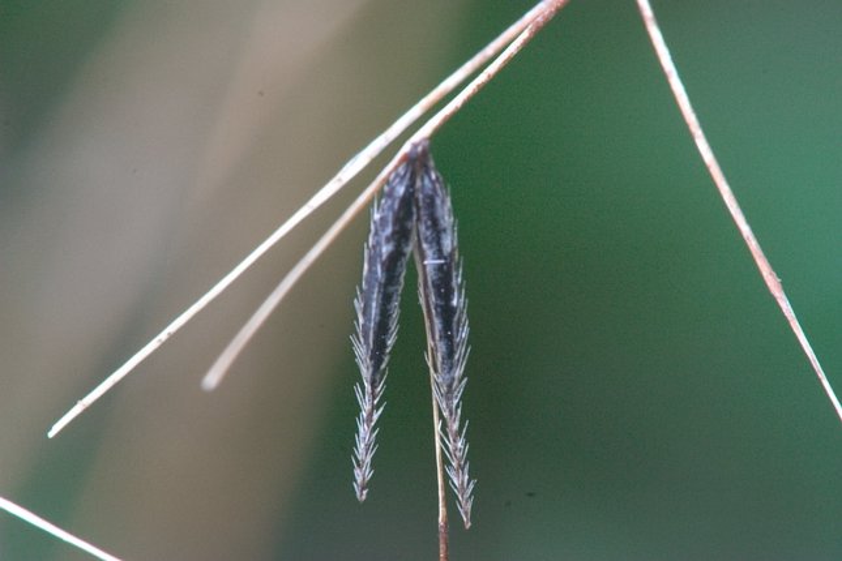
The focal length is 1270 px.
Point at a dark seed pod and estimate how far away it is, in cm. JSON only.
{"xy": [444, 315], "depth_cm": 6.0}
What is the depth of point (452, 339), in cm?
6.1
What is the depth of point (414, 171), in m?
0.058
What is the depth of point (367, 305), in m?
0.059
